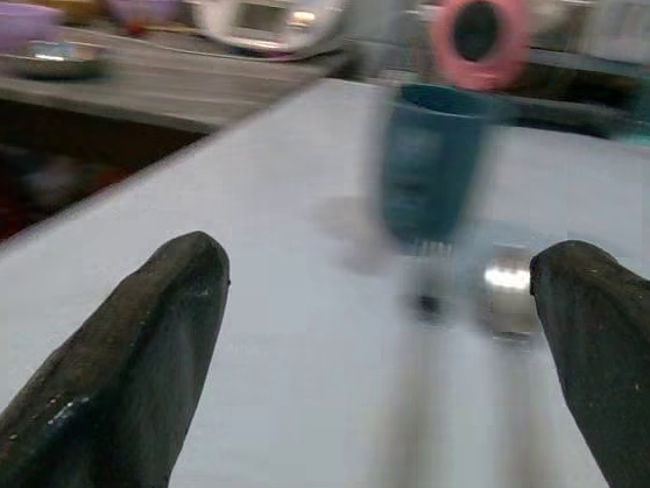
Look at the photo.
Prompt: Say whether the spoon at column 509, row 291 sits closer to the lens than the surface at column 167, row 377 does. Reply YES or NO.
Response: NO

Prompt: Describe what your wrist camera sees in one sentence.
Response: Two dark gripper fingers reach over a white tabletop holding a teal cup and blurry fork- and spoon-like utensils, with a cluttered counter behind.

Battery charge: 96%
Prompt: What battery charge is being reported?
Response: 96%

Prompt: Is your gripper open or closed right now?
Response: It is open.

Prompt: So how far away from us is the mug at column 431, row 163 in this picture? In cm, please. Answer in a sentence.
Response: It's about 24.5 cm away.

Prompt: Please estimate how far the surface at column 447, row 455 lies from the fork at column 419, row 310. In cm, please. Answer in a sentence.
Response: I get 8.4 cm.

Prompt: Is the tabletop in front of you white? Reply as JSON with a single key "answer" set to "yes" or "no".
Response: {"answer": "yes"}

Prompt: I'm trying to figure out if the surface at column 111, row 225 or the fork at column 419, row 310 is closer to the camera. Which? Answer in a sentence.
Response: That would be the fork at column 419, row 310.

